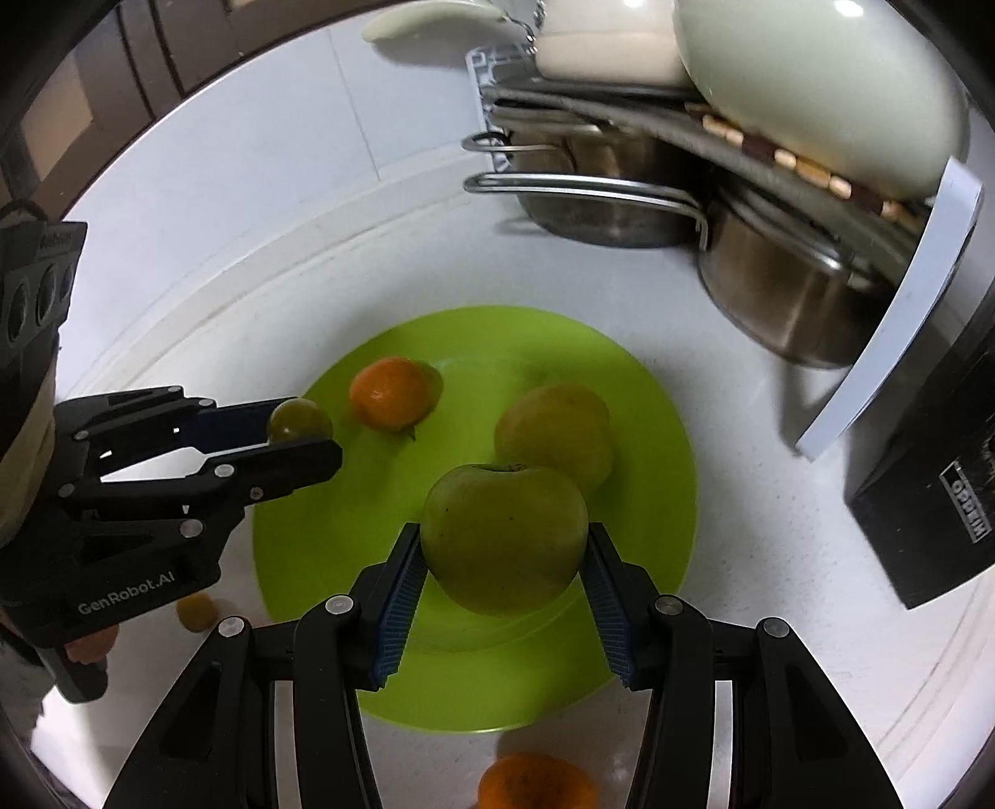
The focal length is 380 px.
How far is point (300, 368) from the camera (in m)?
0.255
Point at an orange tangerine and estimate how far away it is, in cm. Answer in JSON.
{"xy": [392, 392], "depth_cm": 17.6}
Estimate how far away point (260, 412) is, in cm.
13.7
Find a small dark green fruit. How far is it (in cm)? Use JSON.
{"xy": [300, 420], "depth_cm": 13.6}
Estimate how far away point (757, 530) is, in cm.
14.8
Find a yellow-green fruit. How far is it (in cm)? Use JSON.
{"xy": [554, 436], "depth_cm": 13.7}
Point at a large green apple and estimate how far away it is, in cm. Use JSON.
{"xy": [504, 539], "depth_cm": 8.9}
